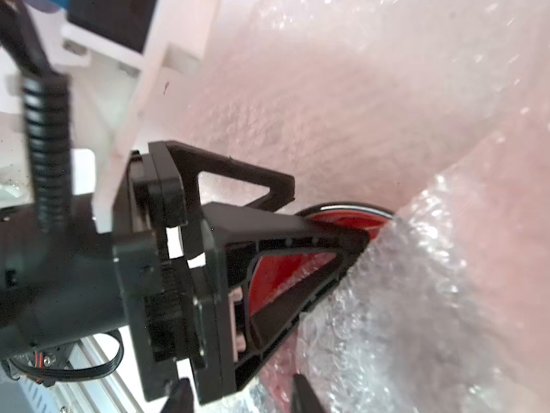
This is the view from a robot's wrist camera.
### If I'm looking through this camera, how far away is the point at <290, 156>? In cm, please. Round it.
Somewhere near 24 cm.

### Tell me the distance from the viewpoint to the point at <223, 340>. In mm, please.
122 mm, roughly.

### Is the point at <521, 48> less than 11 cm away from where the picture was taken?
No

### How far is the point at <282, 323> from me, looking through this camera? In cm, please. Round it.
Approximately 14 cm.

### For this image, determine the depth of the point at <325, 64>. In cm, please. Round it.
Approximately 23 cm.

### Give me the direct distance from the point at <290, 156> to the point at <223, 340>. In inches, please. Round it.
approx 6 in

